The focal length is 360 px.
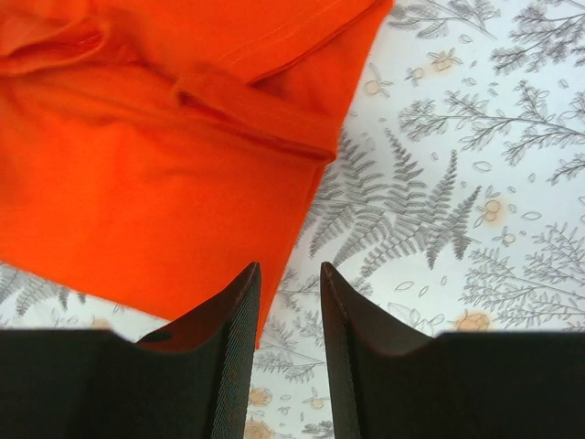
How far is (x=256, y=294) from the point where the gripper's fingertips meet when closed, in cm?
2.4

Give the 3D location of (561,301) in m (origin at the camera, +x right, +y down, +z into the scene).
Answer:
(0.178, 0.051, 0.235)

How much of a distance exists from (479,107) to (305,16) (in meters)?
0.114

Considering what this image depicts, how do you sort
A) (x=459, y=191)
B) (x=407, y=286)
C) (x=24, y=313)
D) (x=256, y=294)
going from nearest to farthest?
1. (x=256, y=294)
2. (x=459, y=191)
3. (x=407, y=286)
4. (x=24, y=313)

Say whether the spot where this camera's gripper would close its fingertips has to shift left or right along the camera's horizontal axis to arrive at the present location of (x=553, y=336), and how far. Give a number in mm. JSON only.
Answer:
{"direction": "right", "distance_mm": 26}

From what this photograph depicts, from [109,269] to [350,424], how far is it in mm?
235

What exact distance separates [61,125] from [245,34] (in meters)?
0.138

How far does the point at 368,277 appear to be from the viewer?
24.9 centimetres

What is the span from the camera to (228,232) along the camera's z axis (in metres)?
0.244

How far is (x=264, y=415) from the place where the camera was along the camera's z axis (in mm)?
293

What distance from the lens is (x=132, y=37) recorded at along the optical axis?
20.6 centimetres

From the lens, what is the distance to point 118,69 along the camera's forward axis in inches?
8.44

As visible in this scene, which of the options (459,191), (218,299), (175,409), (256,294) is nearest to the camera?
(175,409)

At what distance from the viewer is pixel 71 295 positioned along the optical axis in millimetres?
286

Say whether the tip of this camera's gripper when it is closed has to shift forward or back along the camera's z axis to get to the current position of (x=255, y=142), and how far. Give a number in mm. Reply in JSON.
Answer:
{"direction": "forward", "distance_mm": 72}

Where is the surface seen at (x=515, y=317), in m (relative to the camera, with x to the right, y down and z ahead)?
(0.152, 0.064, 0.242)

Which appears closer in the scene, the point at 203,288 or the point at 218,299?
the point at 218,299

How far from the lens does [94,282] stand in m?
0.255

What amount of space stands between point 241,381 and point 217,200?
159 millimetres

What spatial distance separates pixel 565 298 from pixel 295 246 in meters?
0.182

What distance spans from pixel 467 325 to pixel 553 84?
6.26 inches

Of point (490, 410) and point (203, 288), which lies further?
point (203, 288)

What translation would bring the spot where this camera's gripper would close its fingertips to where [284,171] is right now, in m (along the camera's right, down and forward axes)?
(-0.004, -0.052, 0.079)

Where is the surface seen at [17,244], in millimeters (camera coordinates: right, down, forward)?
(-201, 15, 259)

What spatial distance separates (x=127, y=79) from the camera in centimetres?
21.6

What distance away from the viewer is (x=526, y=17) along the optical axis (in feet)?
0.641
